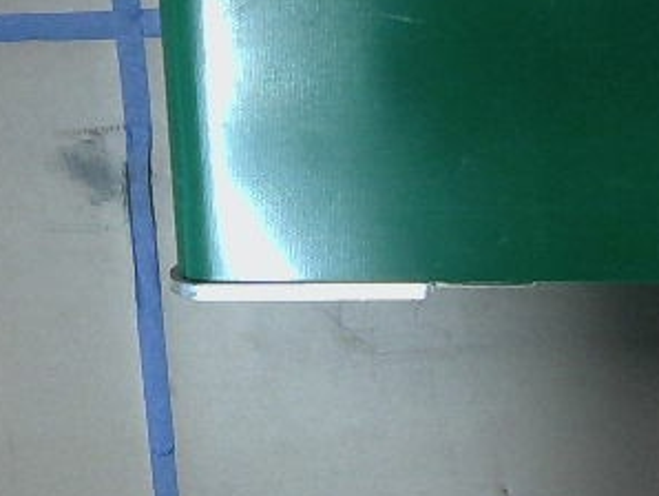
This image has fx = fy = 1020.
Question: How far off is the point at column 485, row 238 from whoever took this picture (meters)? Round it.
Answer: 0.32

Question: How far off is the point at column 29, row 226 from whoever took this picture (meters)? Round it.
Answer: 0.40

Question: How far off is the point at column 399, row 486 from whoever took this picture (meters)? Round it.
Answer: 0.43

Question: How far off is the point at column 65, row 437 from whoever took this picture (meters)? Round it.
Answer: 0.43

